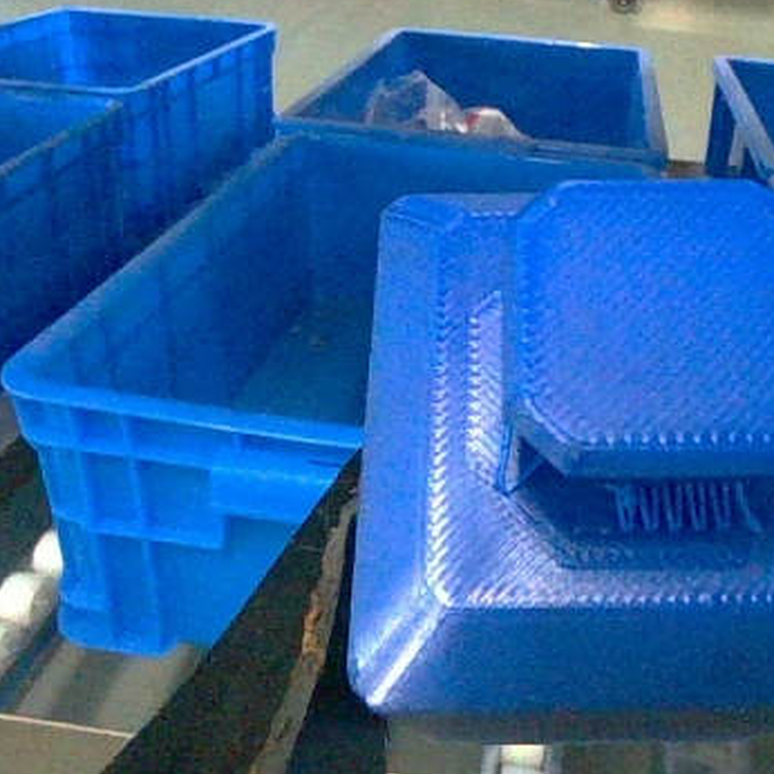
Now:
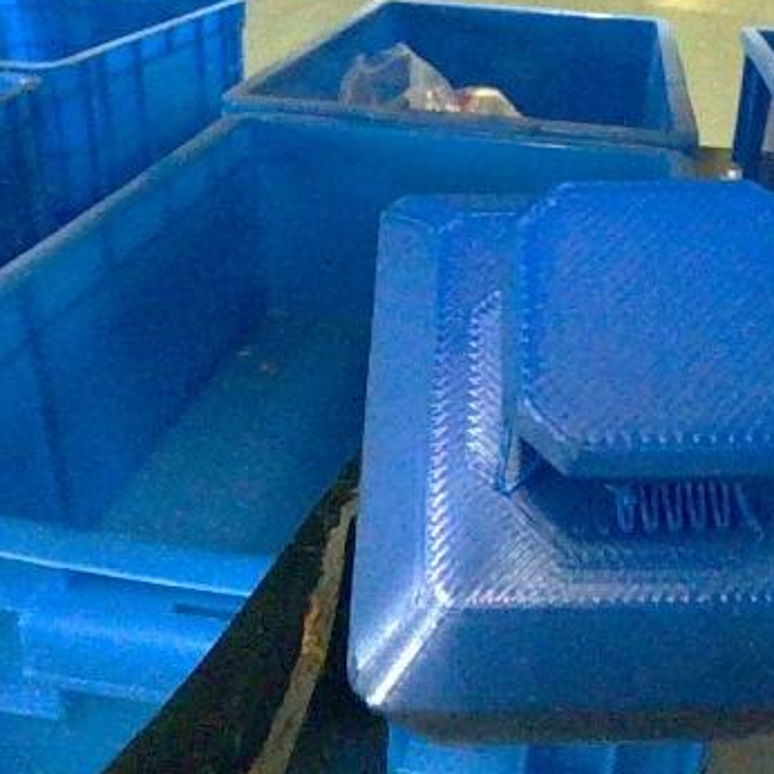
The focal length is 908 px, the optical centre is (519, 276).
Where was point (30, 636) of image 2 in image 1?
[217, 481]
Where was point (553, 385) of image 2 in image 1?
moved
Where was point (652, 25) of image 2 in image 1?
[634, 55]
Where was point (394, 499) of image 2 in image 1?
on the gripper
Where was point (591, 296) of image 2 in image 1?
moved
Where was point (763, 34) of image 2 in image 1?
[731, 63]
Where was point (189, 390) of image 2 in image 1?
[255, 356]
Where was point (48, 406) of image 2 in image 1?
[171, 356]
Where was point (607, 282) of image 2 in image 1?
moved
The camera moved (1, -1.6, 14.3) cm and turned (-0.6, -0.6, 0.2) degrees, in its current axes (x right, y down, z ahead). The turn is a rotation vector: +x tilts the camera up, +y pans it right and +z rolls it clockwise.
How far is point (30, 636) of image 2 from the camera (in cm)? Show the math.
Same point in image 1: (217, 481)
Lens distortion: small
With the camera's turn undone = (217, 481) rotated by (0.6, 0.6, -0.2) degrees = (229, 471)
Disparity in x = 229 - 30 = 199 px
Pixels from centre = 229 - 519 = -290 px
Depth = (focal length * move right - pixels from centre * move ahead) / disparity = (908 * 1 - (-290) * 14.3) / 199 = (908 - (-4147)) / 199 = 5055 / 199 = 25.4 cm
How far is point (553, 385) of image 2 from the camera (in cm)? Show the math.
Same point in image 1: it moved, so can't triangulate
Depth ~ 6.5 cm
